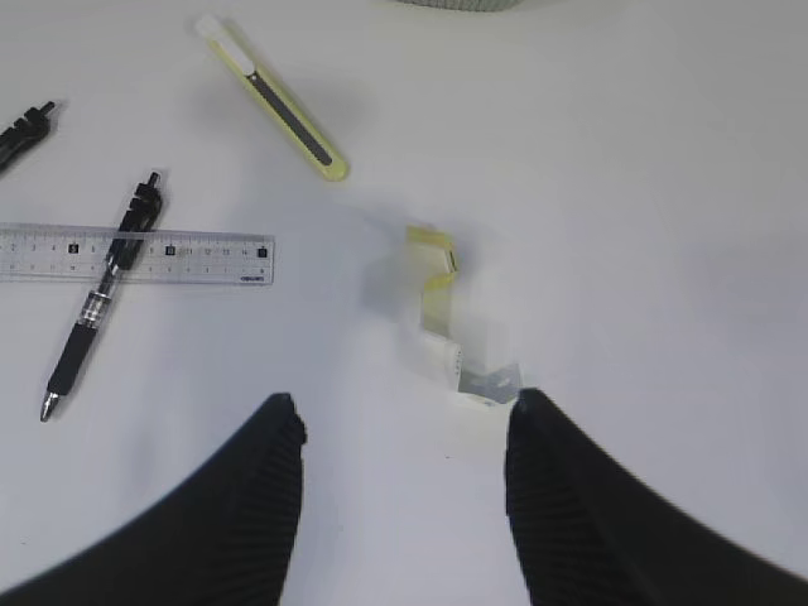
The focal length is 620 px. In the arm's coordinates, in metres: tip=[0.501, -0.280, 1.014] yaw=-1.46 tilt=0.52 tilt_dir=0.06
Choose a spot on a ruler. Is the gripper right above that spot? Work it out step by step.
Ruler: pixel (38, 253)
Where the gripper would land: (382, 360)
Gap right in the picture ~ -0.186 m
Gap up in the picture ~ 0.061 m
Picture right, in the arm's axes = (cos(yaw), sin(yaw)) = (cos(-1.46), sin(-1.46)) = (0.111, -0.994)
Picture up, in the arm's axes = (-sin(yaw), cos(yaw)) = (0.994, 0.111)
Move = gap right * picture right + gap up * picture up = -0.186 * (0.111, -0.994) + 0.061 * (0.994, 0.111) = (0.040, 0.192) m
Target = tip + move = (0.501, -0.280) + (0.040, 0.192) = (0.541, -0.088) m
Length of the move = sqrt(0.040**2 + 0.192**2) = 0.196 m
Lined up (within 0.02 m)? 0.196 >= 0.02, so no
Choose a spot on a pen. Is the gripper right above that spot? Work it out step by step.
Pen: pixel (147, 202)
Where the gripper would land: (382, 360)
Gap right in the picture ~ -0.134 m
Gap up in the picture ~ 0.091 m
Picture right, in the arm's axes = (cos(yaw), sin(yaw)) = (cos(-1.46), sin(-1.46)) = (0.111, -0.994)
Picture up, in the arm's axes = (-sin(yaw), cos(yaw)) = (0.994, 0.111)
Move = gap right * picture right + gap up * picture up = -0.134 * (0.111, -0.994) + 0.091 * (0.994, 0.111) = (0.076, 0.143) m
Target = tip + move = (0.501, -0.280) + (0.076, 0.143) = (0.577, -0.137) m
Length of the move = sqrt(0.076**2 + 0.143**2) = 0.162 m
Lined up (within 0.02 m)? 0.162 >= 0.02, so no
